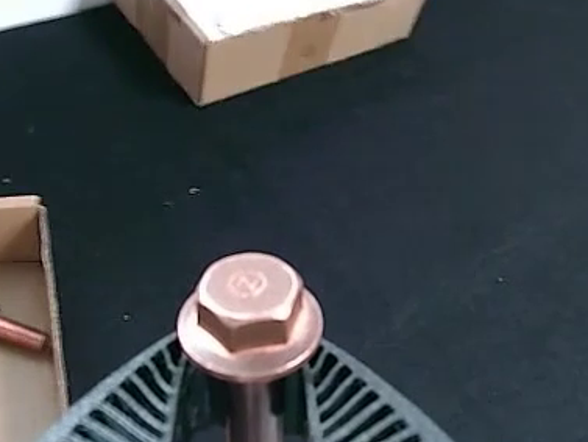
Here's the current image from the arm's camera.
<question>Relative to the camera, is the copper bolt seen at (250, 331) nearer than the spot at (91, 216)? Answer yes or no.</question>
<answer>Yes</answer>
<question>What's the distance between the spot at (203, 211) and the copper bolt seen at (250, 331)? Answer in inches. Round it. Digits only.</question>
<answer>13</answer>
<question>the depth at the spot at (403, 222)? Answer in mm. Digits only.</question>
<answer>451</answer>
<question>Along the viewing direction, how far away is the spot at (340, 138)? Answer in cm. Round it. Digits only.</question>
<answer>49</answer>
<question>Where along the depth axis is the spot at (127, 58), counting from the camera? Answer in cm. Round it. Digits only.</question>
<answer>52</answer>
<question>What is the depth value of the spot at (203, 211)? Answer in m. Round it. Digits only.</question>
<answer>0.44</answer>
